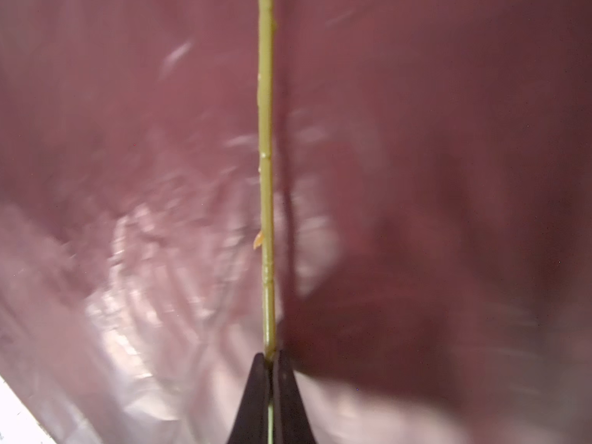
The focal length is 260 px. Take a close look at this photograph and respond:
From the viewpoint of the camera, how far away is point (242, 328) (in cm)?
11.4

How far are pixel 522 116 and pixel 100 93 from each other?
5.93 inches

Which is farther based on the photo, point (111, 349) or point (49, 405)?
point (49, 405)

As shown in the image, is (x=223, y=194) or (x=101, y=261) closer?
(x=223, y=194)

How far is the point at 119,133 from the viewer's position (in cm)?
10.8

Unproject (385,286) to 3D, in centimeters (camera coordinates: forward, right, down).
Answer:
(9.1, 2.9, 2.0)

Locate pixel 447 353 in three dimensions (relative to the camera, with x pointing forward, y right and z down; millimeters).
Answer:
(89, 47, 39)

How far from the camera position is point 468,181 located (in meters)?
0.077

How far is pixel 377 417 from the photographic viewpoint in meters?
0.102

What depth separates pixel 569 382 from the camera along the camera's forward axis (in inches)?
3.19

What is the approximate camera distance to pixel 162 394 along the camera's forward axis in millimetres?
143

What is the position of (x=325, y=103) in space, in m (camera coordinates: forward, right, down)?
(0.081, 0.009, -0.034)

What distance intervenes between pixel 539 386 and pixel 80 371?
243 mm

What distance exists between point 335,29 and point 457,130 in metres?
0.043

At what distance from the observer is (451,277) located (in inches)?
3.31

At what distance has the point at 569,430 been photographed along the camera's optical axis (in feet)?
0.274

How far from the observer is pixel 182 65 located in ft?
0.298

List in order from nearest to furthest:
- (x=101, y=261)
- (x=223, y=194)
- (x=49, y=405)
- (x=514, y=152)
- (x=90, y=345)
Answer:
(x=514, y=152) → (x=223, y=194) → (x=101, y=261) → (x=90, y=345) → (x=49, y=405)

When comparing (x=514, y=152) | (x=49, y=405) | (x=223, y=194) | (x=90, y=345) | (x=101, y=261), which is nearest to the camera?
(x=514, y=152)

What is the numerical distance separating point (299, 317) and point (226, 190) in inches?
2.14

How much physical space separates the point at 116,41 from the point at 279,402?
137mm

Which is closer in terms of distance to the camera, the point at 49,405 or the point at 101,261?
the point at 101,261

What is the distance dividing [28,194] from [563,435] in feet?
0.853
